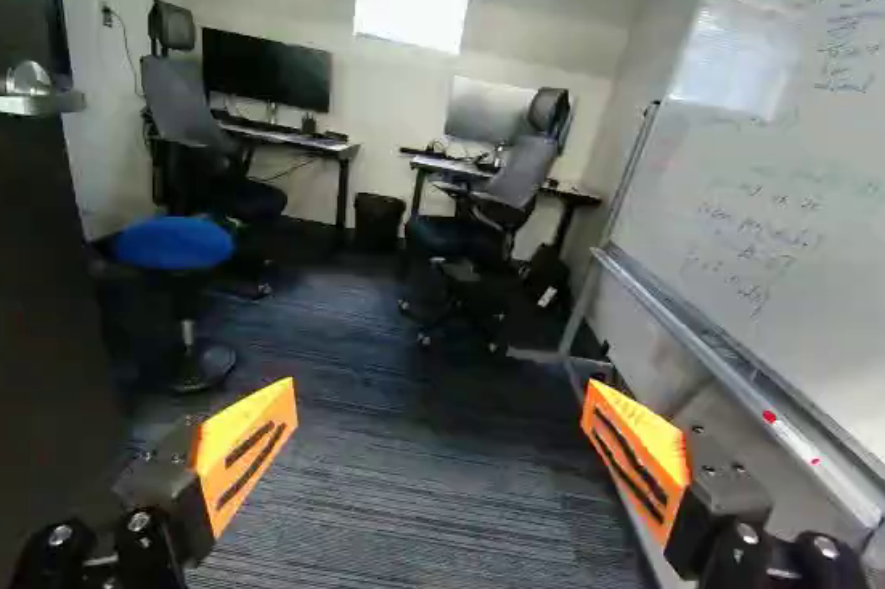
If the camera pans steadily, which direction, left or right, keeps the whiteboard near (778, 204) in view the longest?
right
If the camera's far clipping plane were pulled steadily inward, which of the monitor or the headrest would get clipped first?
the monitor
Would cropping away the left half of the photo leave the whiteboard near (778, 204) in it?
yes
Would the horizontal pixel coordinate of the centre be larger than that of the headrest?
yes
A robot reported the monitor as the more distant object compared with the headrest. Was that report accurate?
yes
